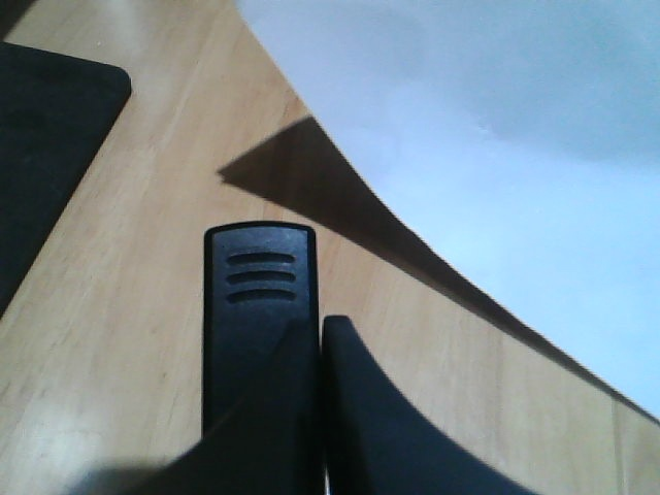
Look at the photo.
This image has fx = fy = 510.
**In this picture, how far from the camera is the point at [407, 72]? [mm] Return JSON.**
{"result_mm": 197}

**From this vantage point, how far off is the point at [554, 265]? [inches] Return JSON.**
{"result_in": 9.4}

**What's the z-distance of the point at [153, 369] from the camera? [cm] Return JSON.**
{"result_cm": 21.3}

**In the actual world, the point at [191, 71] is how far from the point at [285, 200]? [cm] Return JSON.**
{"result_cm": 11.0}

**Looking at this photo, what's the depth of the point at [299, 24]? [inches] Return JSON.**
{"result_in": 7.2}

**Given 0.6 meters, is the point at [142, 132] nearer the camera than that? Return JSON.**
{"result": true}

